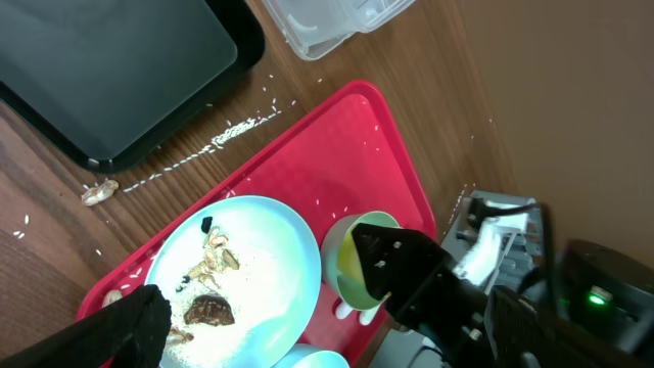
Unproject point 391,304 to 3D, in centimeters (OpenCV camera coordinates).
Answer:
(4.9, 9.0, 25.1)

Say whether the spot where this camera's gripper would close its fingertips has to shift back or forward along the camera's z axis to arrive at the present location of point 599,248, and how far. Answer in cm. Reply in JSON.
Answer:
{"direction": "forward", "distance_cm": 10.4}

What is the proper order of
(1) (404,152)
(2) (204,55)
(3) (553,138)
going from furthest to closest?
(3) (553,138) > (1) (404,152) > (2) (204,55)

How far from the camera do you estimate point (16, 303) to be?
9.24 inches

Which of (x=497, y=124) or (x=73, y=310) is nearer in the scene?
(x=73, y=310)

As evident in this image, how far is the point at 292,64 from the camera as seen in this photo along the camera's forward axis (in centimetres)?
36.6

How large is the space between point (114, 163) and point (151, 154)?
0.094 feet

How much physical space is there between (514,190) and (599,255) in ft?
2.027

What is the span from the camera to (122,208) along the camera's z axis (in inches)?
10.70

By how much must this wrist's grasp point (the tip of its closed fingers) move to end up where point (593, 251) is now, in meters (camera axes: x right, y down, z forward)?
(0.158, 0.006, 0.098)

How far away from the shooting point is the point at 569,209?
70.4 cm

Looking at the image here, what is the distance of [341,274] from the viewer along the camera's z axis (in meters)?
0.357

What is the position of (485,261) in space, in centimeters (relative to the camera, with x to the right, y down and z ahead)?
(12.8, 6.1, 26.5)

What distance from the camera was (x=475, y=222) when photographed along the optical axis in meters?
0.275

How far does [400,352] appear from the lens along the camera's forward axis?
468 mm

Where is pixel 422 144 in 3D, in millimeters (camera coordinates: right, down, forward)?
(150, -63, 523)

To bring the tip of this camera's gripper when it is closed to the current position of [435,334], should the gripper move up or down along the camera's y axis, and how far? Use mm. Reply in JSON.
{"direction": "down", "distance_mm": 79}

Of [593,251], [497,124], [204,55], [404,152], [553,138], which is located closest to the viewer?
[593,251]

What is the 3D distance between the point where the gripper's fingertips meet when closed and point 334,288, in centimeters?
28.2

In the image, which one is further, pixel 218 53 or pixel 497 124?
pixel 497 124

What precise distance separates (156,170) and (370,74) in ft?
0.957

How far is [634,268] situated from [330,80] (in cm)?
32.5

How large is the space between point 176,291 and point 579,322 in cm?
29.4

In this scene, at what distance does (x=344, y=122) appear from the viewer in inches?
16.34

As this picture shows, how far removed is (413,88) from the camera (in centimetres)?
50.1

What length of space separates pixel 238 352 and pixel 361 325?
0.185 metres

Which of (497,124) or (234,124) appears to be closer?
(234,124)
